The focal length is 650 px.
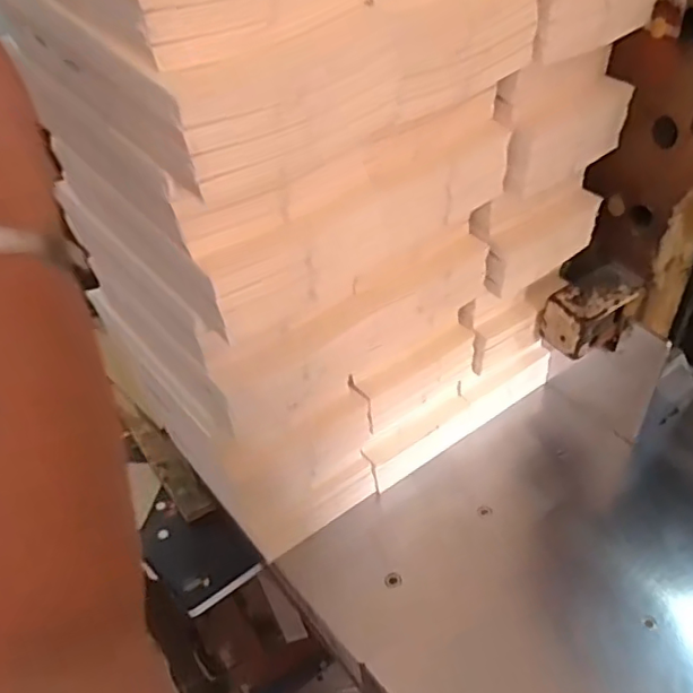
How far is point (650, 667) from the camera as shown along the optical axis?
556mm

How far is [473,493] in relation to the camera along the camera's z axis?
0.760 meters

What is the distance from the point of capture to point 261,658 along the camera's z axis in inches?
41.37

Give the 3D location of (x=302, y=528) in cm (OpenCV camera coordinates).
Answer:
(-4.1, 19.6, 68.3)

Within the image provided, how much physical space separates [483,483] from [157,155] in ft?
1.758

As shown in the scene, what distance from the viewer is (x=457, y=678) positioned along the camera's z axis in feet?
1.924

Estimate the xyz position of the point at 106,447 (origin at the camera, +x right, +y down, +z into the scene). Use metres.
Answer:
(-0.115, 0.054, 0.344)

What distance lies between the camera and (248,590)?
1030 mm

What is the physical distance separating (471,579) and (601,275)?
1.220ft

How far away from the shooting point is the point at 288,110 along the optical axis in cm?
39.6

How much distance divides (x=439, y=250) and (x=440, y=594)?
0.358 metres

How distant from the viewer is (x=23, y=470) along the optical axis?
30.5 cm

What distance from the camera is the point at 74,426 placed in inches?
13.04

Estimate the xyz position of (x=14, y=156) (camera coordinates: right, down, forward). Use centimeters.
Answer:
(-14.7, -8.3, 34.0)

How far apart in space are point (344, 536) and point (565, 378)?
13.69 inches

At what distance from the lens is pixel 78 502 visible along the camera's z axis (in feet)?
1.048

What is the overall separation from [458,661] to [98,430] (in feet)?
1.438
